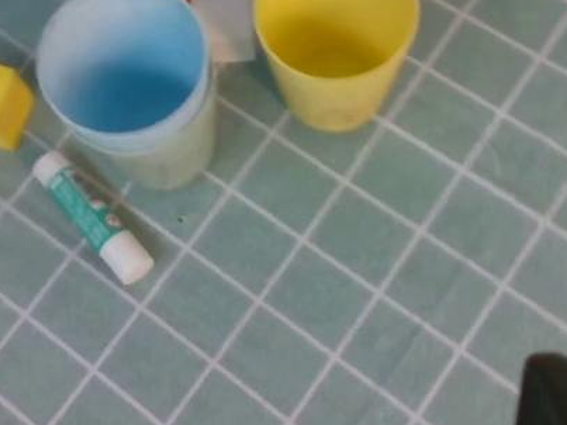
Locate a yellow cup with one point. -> (x=334, y=30)
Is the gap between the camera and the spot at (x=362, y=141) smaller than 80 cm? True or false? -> True.
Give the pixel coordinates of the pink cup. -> I don't see any pink cup in this image.
